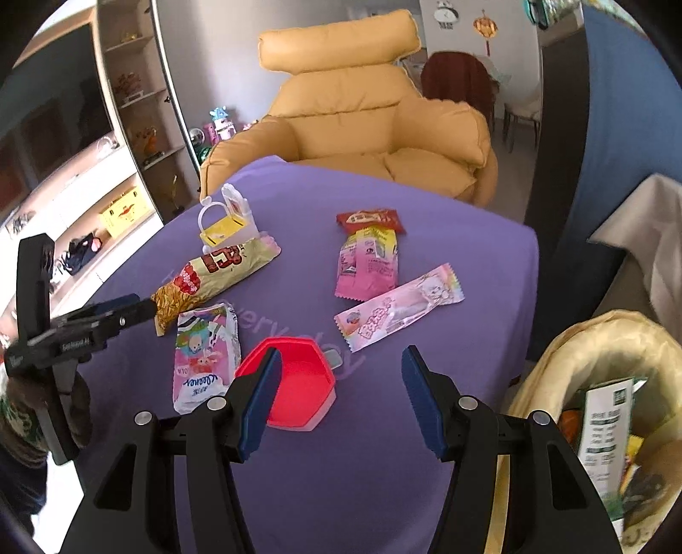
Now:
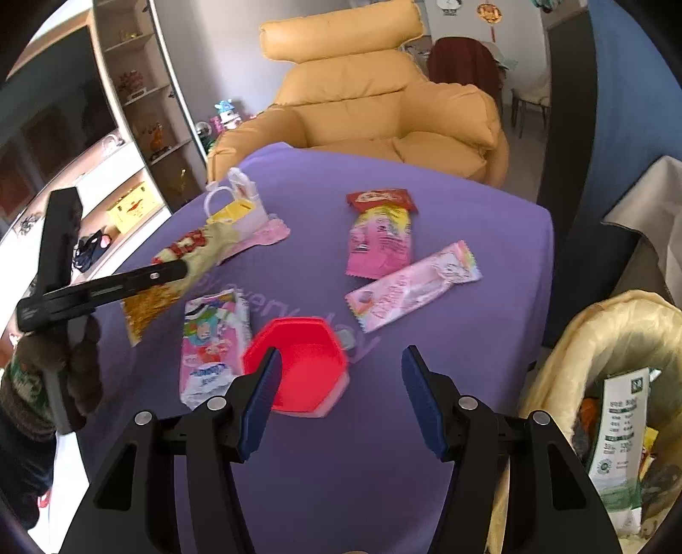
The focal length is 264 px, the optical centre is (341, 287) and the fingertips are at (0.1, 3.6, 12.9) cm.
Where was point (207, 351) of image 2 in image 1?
[199, 362]
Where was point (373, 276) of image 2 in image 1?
[361, 298]
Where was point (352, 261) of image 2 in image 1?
[341, 283]
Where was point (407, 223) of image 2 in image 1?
[394, 245]
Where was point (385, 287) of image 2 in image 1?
[372, 309]
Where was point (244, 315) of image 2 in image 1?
[234, 329]
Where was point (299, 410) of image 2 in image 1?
[290, 425]
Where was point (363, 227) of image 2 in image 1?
[352, 249]
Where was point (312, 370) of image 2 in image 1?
[302, 387]
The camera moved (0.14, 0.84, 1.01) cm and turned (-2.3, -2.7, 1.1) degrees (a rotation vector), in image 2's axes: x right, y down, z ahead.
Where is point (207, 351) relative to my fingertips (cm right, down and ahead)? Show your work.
Same point in image 1: (199, 362)
Lens distortion: too large to triangulate
Estimated depth ≈ 19.3 cm
Right of the camera ≈ -11.0 cm
Down from the camera ≈ 5.3 cm
From the fingertips = (right, down, depth) - fingertips = (-11.0, 5.3, 19.3) - (0.1, 3.6, 12.9) = (-11.1, 1.7, 6.4) cm
Between the fingers? no
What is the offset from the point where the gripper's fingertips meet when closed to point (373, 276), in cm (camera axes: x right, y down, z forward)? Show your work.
Same point in image 1: (361, 298)
Lens distortion: small
With the camera's turn undone = (361, 298) rotated by (2.3, 2.7, -1.1) degrees = (374, 287)
Shift in y = 287 - 276 = 11 px
Pixels from centre = 287 - 287 = 0 px
Depth = (focal length · move down - pixels from centre · move ahead) / shift = (264 · 0.84 - 0 · 1.01) / 11 = (221.76 - 0) / 11 = 221.76 / 11 = 20.2 cm
Right of the camera = (x - centre x) · depth / focal length = (373 - 341) · 20.2 / 264 = 2.4 cm
Down from the camera = (y - centre y) · depth / focal length = (276 - 287) · 20.2 / 264 = -0.8 cm
From the fingertips = (right, down, depth) - fingertips = (2.4, -0.8, 20.2) - (0.1, 3.6, 12.9) = (2.3, -4.4, 7.3) cm
Between the fingers? no
